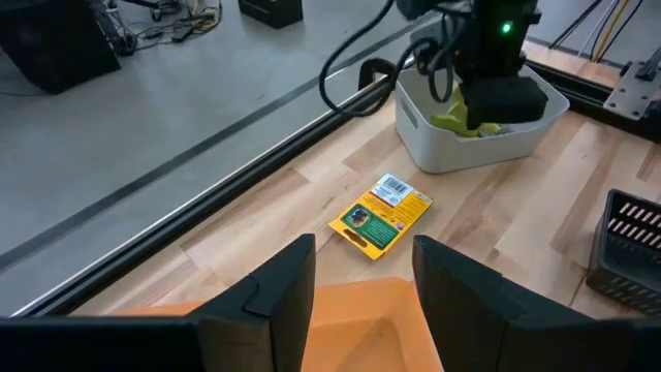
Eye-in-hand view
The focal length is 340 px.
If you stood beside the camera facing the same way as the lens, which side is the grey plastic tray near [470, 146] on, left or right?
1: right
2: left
1: right
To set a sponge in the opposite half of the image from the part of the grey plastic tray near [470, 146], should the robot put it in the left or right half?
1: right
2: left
2: left
